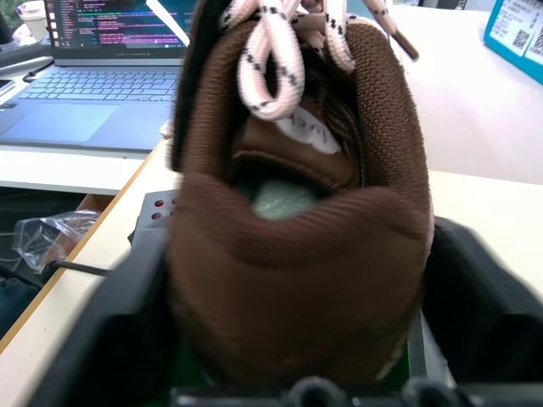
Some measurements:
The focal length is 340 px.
Q: Is it more than 1 meter from the camera to the surface at (147, 29)?
A: No
Q: Which is at a greater distance from the camera, the surface at (480, 279) or the surface at (489, 30)?
A: The surface at (489, 30) is further away.
Q: How far is the surface at (490, 274) from me, looking through this camera?
A: I'd say 0.07 meters.
